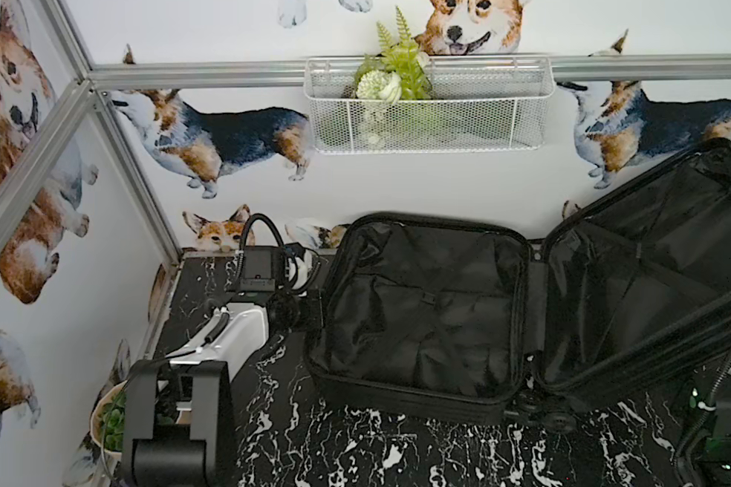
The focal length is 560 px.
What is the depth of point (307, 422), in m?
0.97
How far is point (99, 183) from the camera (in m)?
0.98
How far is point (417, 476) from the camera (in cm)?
91.0
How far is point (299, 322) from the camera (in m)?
0.89
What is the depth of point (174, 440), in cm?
53.4
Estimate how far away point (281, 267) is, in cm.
83.5
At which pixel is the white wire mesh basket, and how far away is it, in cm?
(348, 115), 87.6 cm
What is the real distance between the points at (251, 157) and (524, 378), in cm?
68.1
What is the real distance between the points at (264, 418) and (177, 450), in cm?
45.8
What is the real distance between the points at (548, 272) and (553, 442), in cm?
31.1
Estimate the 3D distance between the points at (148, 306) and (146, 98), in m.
0.43
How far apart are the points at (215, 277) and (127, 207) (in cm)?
21.7
